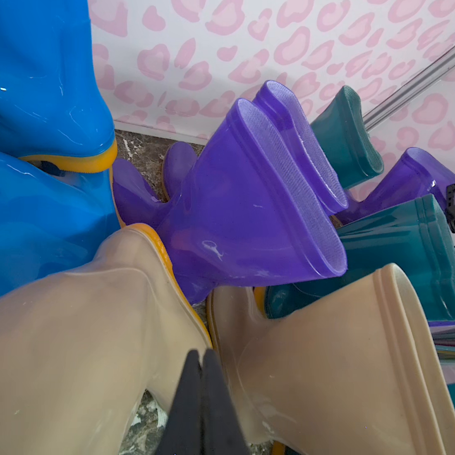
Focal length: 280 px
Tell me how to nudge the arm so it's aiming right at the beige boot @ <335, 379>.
12.5 centimeters right, 16.3 centimeters down
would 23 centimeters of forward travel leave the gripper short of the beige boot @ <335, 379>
No
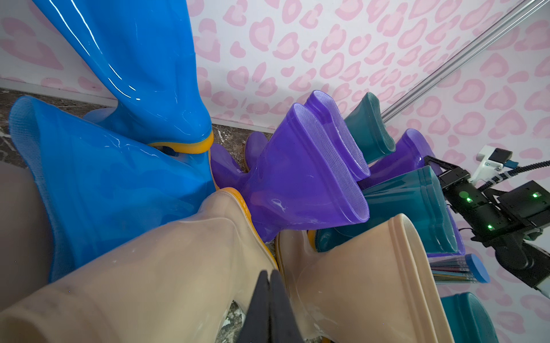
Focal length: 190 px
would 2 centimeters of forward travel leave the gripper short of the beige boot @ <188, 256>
Yes
